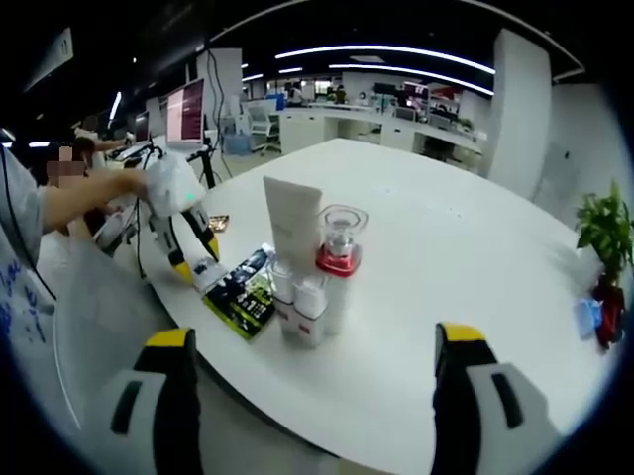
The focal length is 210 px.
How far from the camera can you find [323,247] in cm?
18.8

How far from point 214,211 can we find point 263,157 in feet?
9.510

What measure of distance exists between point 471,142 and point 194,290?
3.211 meters

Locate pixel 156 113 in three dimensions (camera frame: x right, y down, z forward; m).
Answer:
(-3.421, -2.651, 2.880)

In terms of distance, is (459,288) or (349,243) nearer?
(349,243)

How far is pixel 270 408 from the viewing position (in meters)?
0.170

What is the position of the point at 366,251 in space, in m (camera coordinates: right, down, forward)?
(0.092, 0.028, 0.374)

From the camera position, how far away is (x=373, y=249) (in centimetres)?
37.8

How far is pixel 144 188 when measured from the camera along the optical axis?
0.691 ft

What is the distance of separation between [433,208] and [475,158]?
2.558 metres

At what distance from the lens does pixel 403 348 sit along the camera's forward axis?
226mm

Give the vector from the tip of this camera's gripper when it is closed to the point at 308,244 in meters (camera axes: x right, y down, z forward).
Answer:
(-0.018, -0.048, 0.058)

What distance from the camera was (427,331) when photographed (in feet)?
0.793

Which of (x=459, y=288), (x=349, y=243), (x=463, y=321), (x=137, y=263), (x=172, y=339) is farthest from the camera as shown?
(x=137, y=263)

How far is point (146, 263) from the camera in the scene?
340 millimetres

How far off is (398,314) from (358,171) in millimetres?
540

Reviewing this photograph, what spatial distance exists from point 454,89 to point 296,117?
12.815 ft

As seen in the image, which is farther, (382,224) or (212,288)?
(382,224)

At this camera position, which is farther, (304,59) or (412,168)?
(304,59)

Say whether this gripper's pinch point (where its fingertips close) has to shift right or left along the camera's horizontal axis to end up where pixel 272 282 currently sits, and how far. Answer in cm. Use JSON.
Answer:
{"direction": "left", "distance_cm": 5.3}

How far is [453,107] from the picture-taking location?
3.325m

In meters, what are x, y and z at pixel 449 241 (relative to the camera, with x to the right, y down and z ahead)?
(0.295, 0.012, 0.394)

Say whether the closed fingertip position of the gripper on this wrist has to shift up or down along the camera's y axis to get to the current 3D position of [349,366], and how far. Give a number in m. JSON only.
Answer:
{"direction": "down", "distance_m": 0.101}

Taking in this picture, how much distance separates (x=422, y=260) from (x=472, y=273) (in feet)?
0.371

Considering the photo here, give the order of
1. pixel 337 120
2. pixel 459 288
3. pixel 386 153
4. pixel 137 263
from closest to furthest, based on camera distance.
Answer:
pixel 459 288 < pixel 137 263 < pixel 386 153 < pixel 337 120

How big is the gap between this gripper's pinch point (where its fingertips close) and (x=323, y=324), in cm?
9.2

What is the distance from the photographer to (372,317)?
10.56 inches
